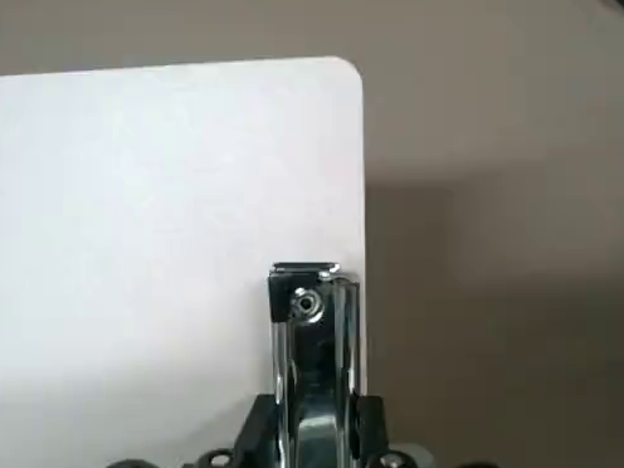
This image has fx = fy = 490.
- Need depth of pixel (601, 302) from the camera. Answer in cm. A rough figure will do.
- 31 centimeters.
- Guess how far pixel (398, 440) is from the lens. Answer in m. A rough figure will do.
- 0.34 meters.
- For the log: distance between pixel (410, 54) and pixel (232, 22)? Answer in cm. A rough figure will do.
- 12 centimeters.
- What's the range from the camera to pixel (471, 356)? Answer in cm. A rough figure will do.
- 33 centimeters.
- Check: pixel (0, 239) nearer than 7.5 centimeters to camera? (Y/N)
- N.
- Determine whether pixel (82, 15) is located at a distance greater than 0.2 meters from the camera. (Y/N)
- Y.
